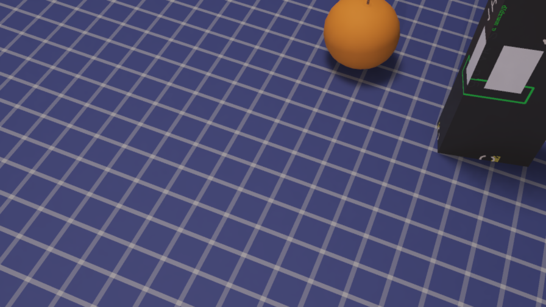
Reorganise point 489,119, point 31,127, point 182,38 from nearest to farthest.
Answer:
point 489,119
point 31,127
point 182,38

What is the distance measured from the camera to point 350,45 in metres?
0.60

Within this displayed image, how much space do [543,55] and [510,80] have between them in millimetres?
34

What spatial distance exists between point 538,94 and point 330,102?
0.643ft

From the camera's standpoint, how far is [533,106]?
1.695 feet

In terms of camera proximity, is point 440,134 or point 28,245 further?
point 440,134

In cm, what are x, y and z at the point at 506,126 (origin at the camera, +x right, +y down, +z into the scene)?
(20.7, -2.4, 54.0)

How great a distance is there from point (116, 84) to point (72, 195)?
13.7cm

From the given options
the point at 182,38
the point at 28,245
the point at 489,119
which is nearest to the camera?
the point at 28,245

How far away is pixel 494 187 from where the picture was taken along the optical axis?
563 mm

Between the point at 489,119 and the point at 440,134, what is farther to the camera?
the point at 440,134

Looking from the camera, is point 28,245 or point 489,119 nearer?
point 28,245

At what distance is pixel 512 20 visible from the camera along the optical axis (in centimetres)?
45.3

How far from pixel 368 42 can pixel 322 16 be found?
0.388ft

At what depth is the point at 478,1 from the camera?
73.0cm

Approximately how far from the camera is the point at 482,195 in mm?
556

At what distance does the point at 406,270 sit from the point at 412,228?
4.2cm

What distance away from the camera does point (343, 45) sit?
23.80 inches

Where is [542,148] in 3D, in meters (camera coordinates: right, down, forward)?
(0.263, -0.005, 0.595)

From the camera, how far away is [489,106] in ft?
1.72

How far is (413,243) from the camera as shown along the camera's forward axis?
521 millimetres

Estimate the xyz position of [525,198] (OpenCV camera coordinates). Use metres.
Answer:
(0.231, 0.041, 0.557)

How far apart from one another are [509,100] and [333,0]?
274 millimetres
